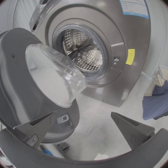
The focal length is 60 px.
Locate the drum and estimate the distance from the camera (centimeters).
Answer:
(83,52), 55.9 centimeters

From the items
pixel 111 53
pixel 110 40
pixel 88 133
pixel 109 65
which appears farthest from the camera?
pixel 88 133

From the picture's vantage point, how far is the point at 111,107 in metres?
0.487

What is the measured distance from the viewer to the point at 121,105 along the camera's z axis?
402mm

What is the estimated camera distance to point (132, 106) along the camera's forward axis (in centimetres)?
41.4

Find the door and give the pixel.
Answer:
[10,87]

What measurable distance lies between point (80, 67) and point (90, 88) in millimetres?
188

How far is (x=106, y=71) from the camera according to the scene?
24.2cm

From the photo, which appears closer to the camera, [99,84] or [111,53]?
[111,53]

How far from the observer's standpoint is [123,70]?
0.187m

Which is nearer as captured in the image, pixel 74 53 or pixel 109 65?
pixel 109 65

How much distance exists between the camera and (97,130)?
398 mm

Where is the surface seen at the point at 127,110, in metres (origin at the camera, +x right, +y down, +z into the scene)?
(0.397, 0.244, 0.412)

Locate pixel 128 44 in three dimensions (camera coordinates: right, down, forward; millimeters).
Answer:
(126, -110, 115)

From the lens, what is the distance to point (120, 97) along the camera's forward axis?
1.059 ft

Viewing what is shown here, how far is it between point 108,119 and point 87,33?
59.1 centimetres

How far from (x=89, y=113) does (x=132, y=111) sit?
1.321 feet

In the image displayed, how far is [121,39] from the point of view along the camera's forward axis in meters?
0.116
